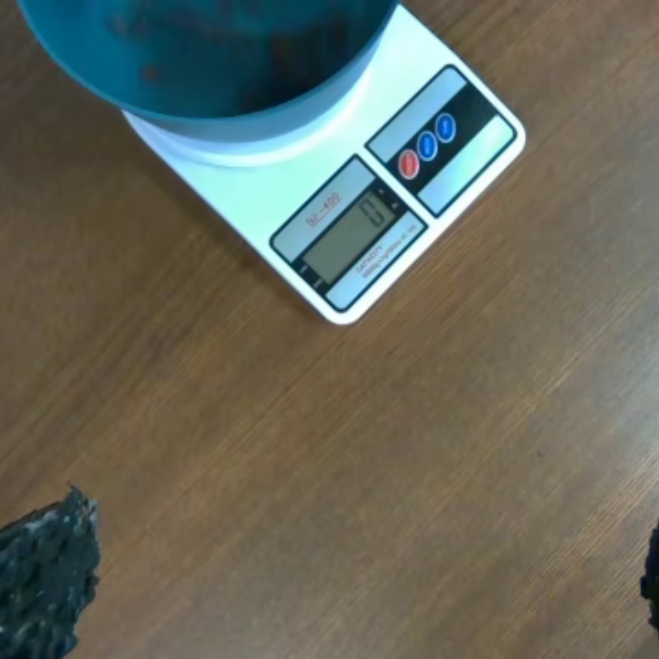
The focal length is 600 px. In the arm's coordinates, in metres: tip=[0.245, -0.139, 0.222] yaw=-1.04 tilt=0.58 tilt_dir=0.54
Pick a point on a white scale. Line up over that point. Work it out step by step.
White scale: pixel (341, 194)
Going straight down, the gripper lands at: (380, 443)
Gap right in the image ≈ -0.022 m
Gap up in the image ≈ 0.132 m
Image right, in the arm's axes = (cos(yaw), sin(yaw)) = (cos(-1.04), sin(-1.04)) = (0.506, -0.862)
Image up, in the arm's axes = (-sin(yaw), cos(yaw)) = (0.862, 0.506)
Move = gap right × image right + gap up × image up = -0.022 × (0.506, -0.862) + 0.132 × (0.862, 0.506) = (0.103, 0.086) m
Goal = tip + move = (0.245, -0.139) + (0.103, 0.086) = (0.348, -0.053) m
Length of the move = √(0.103² + 0.086²) = 0.134 m
Lined up before moving (within 0.02 m)? 0.134 ≥ 0.02, so no
